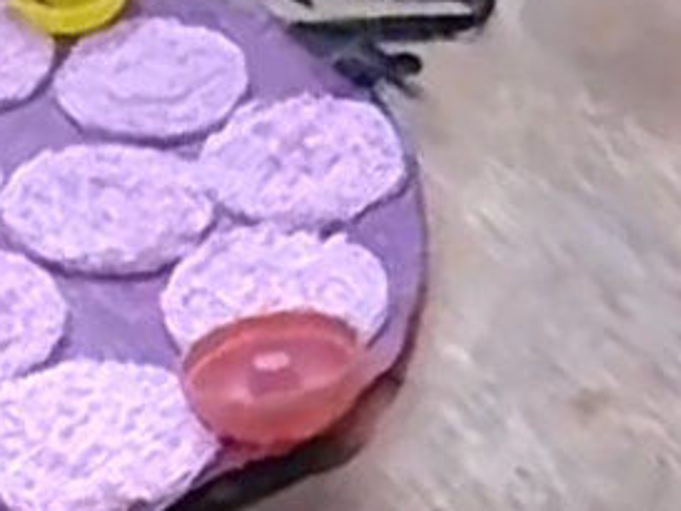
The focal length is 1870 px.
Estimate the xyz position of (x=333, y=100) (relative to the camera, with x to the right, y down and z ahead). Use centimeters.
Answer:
(-0.3, -6.3, 76.0)

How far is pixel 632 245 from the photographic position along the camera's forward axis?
742 mm

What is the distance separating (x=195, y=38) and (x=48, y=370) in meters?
0.206

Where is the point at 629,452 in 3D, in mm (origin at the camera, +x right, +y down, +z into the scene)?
(99, 68, 652)

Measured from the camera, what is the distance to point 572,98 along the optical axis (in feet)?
2.700

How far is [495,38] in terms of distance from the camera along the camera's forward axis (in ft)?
2.802

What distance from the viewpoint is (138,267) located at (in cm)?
68.5

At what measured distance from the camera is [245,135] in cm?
74.6

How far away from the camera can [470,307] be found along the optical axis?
702mm

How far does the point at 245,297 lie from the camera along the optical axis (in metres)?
0.673

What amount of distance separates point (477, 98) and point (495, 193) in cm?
6.3

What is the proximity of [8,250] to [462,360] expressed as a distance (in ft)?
0.559

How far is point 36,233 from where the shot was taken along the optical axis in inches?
27.20

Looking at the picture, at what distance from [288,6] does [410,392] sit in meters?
0.258

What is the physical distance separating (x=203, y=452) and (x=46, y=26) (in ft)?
0.838

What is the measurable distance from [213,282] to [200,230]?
0.033m

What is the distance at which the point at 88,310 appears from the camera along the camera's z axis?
2.199 ft

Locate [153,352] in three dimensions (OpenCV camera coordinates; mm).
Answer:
(-66, 34, 659)
